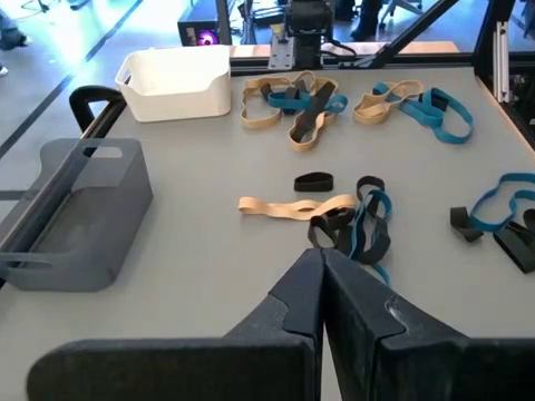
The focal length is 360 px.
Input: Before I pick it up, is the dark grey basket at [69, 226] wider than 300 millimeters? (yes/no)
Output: No.
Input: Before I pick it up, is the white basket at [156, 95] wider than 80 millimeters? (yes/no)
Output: Yes.
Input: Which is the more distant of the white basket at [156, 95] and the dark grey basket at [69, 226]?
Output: The white basket.
